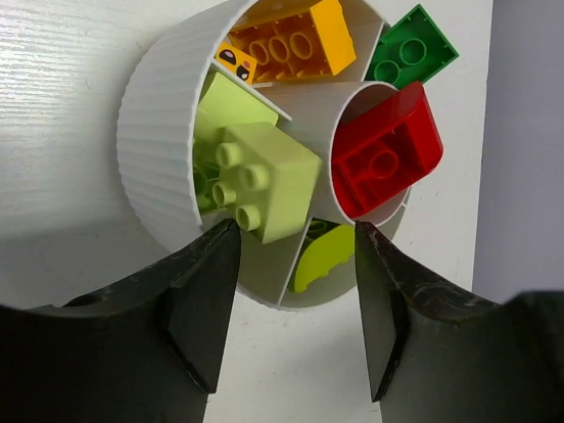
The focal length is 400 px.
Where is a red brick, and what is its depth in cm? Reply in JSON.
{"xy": [387, 150], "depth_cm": 16.1}
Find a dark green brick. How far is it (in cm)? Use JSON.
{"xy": [412, 48], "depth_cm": 19.7}
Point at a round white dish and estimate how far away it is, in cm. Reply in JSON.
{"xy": [154, 140], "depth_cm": 15.1}
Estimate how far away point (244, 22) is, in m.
0.200
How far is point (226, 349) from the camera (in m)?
0.273
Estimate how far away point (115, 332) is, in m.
0.057
